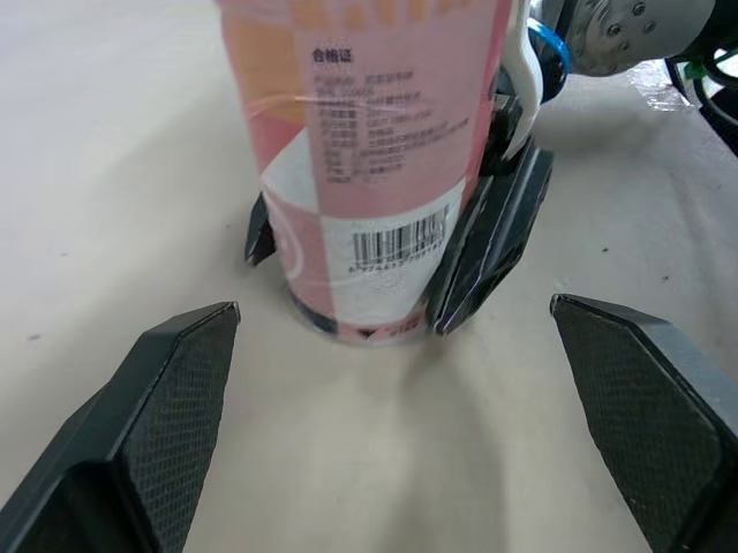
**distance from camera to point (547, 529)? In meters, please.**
0.102 meters

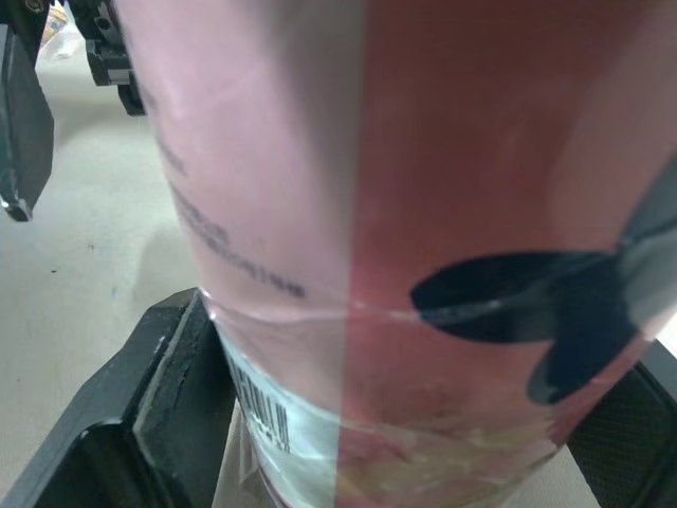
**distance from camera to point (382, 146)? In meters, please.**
0.048 meters

